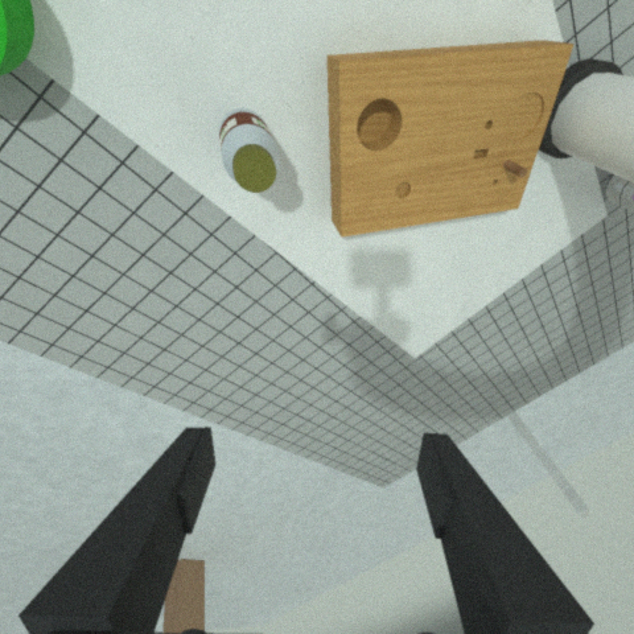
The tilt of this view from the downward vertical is 43°.
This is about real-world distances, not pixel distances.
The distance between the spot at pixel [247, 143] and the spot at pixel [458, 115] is 19 centimeters.
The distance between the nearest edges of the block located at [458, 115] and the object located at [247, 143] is 6 centimeters.
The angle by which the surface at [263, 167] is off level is 0°.
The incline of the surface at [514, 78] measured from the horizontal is 0°.
